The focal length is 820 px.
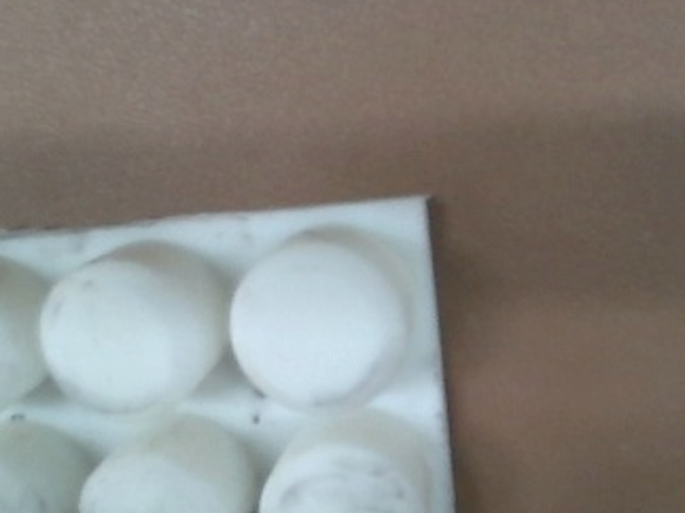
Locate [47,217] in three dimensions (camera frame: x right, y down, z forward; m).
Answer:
(-0.053, -0.007, 0.147)

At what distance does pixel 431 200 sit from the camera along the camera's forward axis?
0.442 ft

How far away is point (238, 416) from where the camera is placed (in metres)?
0.143

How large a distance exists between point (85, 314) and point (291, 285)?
33mm

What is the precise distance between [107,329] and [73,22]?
0.053 metres

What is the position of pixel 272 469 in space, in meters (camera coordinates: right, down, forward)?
(-0.012, 0.038, 0.145)

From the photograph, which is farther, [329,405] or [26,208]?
[26,208]

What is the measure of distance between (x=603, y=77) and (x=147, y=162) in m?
0.076

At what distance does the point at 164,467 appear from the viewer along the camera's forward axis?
133 mm

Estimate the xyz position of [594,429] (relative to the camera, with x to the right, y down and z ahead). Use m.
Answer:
(0.043, 0.029, 0.138)

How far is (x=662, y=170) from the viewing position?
5.01 inches

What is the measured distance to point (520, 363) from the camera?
138 millimetres

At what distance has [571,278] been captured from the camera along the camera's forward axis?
0.438ft

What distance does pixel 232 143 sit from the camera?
138 mm

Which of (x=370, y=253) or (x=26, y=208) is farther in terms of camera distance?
(x=26, y=208)

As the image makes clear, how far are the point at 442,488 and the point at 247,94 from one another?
74 mm

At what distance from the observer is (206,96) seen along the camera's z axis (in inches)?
5.40

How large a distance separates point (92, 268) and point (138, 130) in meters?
0.027

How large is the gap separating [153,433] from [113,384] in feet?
0.055

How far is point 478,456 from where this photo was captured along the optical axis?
5.64 inches

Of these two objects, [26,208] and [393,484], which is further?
[26,208]
